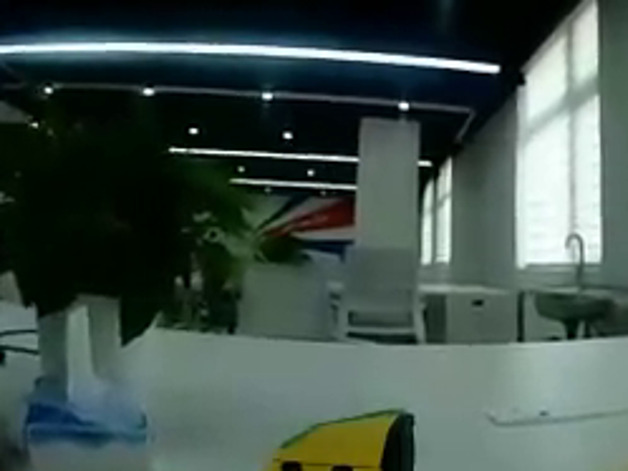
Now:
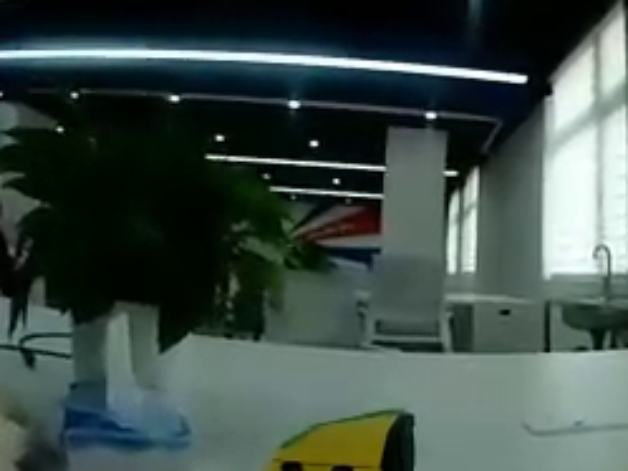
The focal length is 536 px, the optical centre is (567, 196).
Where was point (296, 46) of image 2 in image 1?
[269, 38]
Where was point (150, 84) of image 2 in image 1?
[123, 78]
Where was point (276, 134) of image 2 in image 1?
[251, 127]
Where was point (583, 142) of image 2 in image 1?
[556, 131]
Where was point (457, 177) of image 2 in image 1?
[431, 167]
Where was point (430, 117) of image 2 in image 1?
[402, 107]
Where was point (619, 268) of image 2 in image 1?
[591, 257]
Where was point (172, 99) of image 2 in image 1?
[146, 92]
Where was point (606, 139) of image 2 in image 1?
[579, 128]
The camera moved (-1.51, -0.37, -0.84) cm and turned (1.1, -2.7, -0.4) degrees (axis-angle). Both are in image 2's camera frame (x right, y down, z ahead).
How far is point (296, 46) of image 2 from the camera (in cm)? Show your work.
In image 1: (269, 38)
Lens distortion: too large to triangulate
Depth by eye ≈ 372.6 cm
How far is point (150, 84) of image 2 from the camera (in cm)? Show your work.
In image 1: (123, 78)
Lens distortion: too large to triangulate
Depth by eye ≈ 362.6 cm
